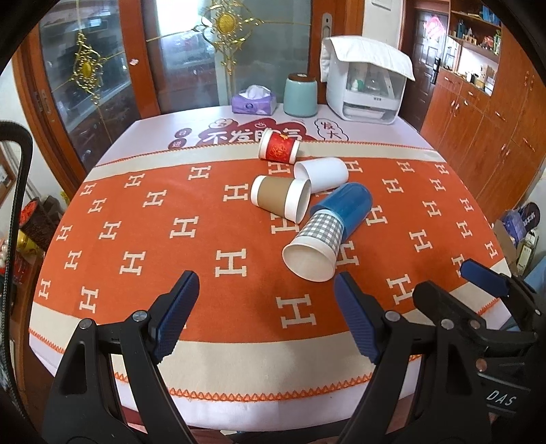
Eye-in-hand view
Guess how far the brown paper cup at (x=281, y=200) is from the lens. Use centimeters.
32.0

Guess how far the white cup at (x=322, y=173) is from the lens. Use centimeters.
36.3

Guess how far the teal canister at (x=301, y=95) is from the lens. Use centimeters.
57.2

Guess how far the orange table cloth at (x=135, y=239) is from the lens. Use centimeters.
32.8

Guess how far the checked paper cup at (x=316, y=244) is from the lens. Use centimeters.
24.9

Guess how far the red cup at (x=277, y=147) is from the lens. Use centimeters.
42.1

